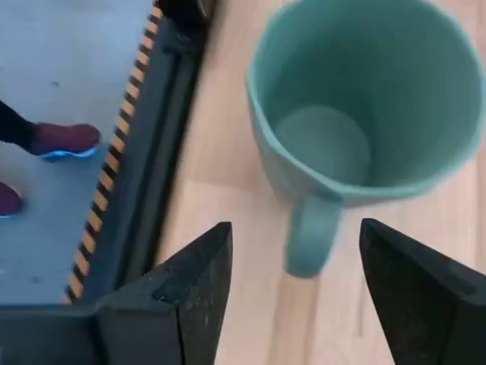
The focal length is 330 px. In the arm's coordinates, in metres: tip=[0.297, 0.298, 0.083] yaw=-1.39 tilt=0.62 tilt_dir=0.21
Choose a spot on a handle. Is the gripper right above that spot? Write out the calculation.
Handle: pixel (318, 211)
Where the gripper would land: (293, 240)
Error right in the image: about 0.009 m
Error up in the image: about 0.011 m
Image right, in the arm's axes = (cos(yaw), sin(yaw)) = (cos(-1.39), sin(-1.39)) = (0.180, -0.984)
Image up, in the arm's axes = (-sin(yaw), cos(yaw)) = (0.984, 0.180)
Move = error right * image right + error up * image up = 0.009 * (0.180, -0.984) + 0.011 * (0.984, 0.180) = (0.012, -0.007) m
Target = tip + move = (0.297, 0.298) + (0.012, -0.007) = (0.309, 0.291) m
Length of the move = sqrt(0.012^2 + (-0.007)^2) = 0.014 m
Lined up (within 0.02 m)? 0.014 < 0.02, so yes
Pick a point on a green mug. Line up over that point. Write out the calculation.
Green mug: pixel (368, 84)
Where the gripper would land: (293, 240)
Error right in the image: about 0.044 m
Error up in the image: about 0.086 m
Image right, in the arm's axes = (cos(yaw), sin(yaw)) = (cos(-1.39), sin(-1.39)) = (0.180, -0.984)
Image up, in the arm's axes = (-sin(yaw), cos(yaw)) = (0.984, 0.180)
Move = error right * image right + error up * image up = 0.044 * (0.180, -0.984) + 0.086 * (0.984, 0.180) = (0.093, -0.028) m
Target = tip + move = (0.297, 0.298) + (0.093, -0.028) = (0.390, 0.270) m
Length of the move = sqrt(0.093^2 + (-0.028)^2) = 0.097 m
Lined up before the move (within 0.02 m)? 0.097 >= 0.02, so no
